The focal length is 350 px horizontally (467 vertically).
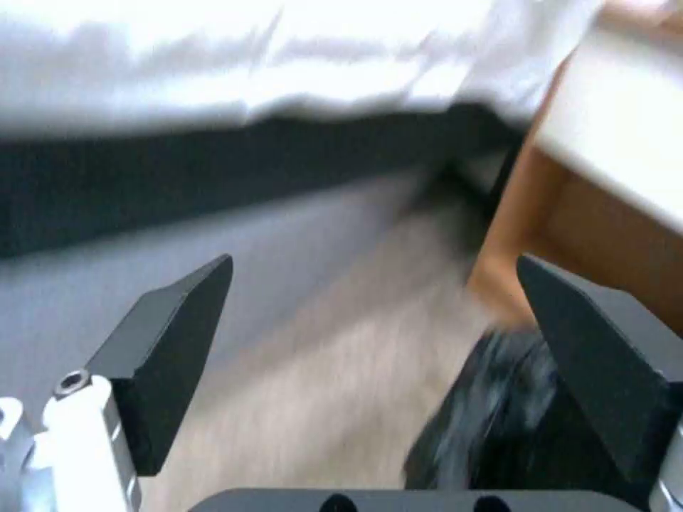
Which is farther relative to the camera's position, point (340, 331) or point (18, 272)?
point (340, 331)

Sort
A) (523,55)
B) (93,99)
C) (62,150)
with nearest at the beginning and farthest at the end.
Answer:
(93,99), (62,150), (523,55)

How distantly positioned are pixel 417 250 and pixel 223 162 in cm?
58.9

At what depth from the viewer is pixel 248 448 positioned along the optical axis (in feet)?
1.472

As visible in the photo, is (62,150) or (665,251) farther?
(665,251)

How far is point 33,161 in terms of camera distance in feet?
0.806

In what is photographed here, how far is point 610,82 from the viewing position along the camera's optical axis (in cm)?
48.7

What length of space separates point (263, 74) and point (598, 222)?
816 mm

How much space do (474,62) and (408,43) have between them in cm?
11.9

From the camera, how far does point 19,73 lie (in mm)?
183

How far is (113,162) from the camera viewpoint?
28.1 centimetres

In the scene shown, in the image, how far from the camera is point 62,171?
0.857 ft

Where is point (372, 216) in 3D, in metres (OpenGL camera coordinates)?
(0.058, 0.063, -0.708)

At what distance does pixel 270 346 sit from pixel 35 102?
0.408 metres

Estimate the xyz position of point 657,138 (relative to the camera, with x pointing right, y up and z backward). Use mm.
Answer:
(417, 119, -460)

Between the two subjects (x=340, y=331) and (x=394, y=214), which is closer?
(x=340, y=331)

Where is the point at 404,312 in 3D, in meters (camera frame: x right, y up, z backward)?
(0.120, -0.081, -0.692)

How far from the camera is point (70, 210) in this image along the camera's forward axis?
0.916ft

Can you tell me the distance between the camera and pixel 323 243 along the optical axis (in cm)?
57.1

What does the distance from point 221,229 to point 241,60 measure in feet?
0.557

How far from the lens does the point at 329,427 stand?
19.43 inches

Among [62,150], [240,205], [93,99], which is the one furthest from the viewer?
[240,205]

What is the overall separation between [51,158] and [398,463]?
0.456 metres
